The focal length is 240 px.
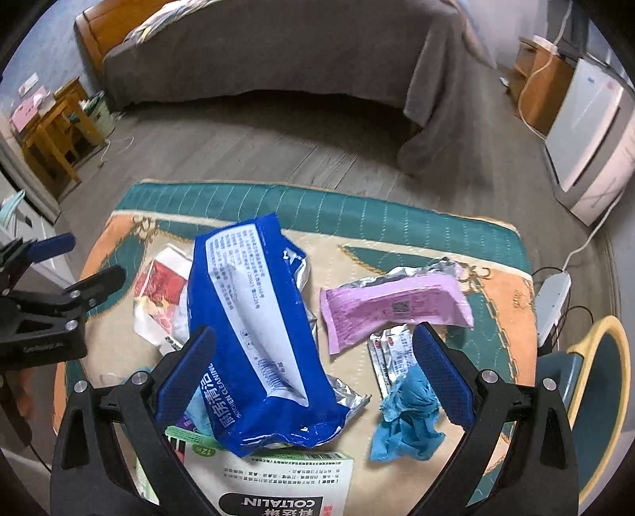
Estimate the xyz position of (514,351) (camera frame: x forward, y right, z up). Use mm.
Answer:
(142, 170, -78)

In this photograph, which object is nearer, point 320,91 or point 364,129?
point 320,91

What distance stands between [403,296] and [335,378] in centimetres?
7.4

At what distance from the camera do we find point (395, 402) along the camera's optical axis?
123 millimetres

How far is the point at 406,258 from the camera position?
0.610 ft

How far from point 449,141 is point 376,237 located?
58.0cm

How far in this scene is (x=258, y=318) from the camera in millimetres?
127

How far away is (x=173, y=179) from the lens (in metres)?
0.61

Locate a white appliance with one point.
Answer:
(591,131)

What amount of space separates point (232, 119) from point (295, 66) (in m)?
0.34

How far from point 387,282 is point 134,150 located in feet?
3.60

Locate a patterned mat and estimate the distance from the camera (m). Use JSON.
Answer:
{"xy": [417, 222], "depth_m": 0.195}

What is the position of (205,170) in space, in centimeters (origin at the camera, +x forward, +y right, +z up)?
(61.1, -30.8, 25.2)

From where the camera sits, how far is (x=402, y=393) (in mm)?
123

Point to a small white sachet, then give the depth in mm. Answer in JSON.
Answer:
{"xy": [391, 353], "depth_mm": 154}

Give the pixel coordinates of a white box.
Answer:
(278, 484)

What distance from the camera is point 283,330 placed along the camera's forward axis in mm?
125

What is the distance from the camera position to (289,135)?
655 millimetres

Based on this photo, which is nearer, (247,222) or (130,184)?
(247,222)

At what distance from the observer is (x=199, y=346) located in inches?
3.49

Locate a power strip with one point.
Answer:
(552, 302)

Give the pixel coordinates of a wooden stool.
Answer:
(56, 131)

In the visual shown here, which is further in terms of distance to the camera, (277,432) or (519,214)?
(519,214)
